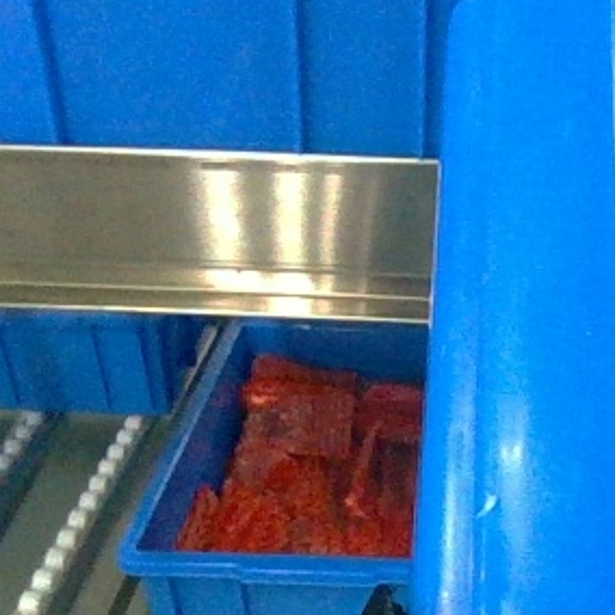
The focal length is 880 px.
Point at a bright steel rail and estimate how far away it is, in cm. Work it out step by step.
Location: (79, 230)
Edges: (74, 309), (80, 147)
Span in pixels = sqrt((80 - 74)**2 + (309 - 147)**2) = 162 px
Physical span ~ 9.2 cm
Depth = focal length * physical span / span in pixels = 880 * 9.2 / 162 = 50.0 cm
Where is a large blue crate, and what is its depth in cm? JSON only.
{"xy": [156, 1], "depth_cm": 44.8}
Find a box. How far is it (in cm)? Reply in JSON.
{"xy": [533, 445], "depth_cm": 8.0}
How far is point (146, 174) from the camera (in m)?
0.460
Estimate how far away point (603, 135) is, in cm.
9.4
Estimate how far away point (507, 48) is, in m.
0.101
